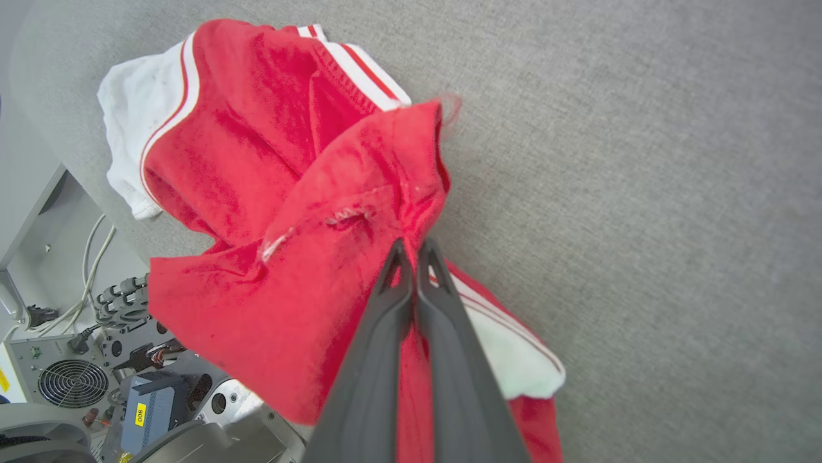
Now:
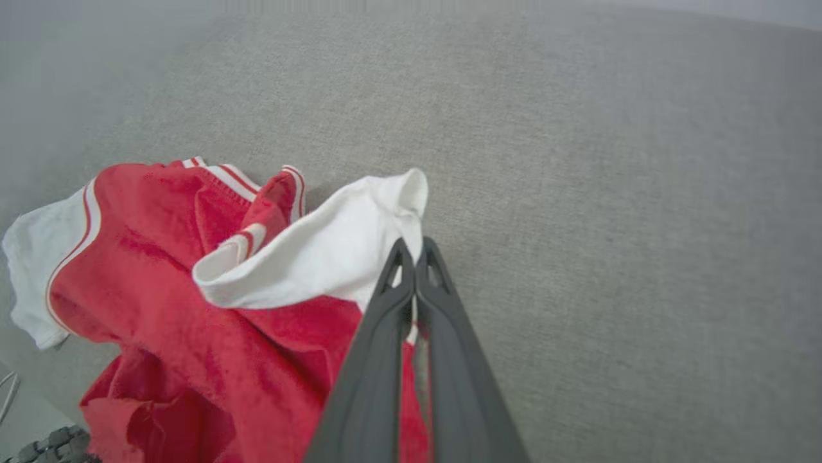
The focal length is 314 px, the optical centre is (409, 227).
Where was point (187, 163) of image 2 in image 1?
[303, 31]
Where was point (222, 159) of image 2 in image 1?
[347, 35]
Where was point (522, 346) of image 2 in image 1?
[713, 399]
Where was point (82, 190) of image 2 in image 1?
[179, 46]
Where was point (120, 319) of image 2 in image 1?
[217, 217]
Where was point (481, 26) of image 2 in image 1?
out of view
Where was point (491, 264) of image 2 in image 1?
[708, 280]
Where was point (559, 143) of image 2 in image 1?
out of view
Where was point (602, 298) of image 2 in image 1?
out of view
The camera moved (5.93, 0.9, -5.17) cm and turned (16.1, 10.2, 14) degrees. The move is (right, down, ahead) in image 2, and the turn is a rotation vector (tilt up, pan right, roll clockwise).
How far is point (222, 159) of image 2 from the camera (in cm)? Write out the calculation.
In image 1: (347, 35)
Lens distortion: small
Corrected for the turn = (347, 35) rotated by (-16.1, -10.2, -14) degrees = (264, 158)
Shift in x = 264 - 222 = 42 px
Pixels from centre = 264 - 409 = -145 px
Depth = (focal length × move right - pixels from centre × move ahead) / shift = (314 × 5.93 - (-145) × (-5.17)) / 42 = (1862.02 - 749.65) / 42 = 1112.37 / 42 = 26.5 cm
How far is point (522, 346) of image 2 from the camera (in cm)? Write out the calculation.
In image 1: (713, 399)
Lens distortion: too large to triangulate
Depth by eye ≈ 17.6 cm
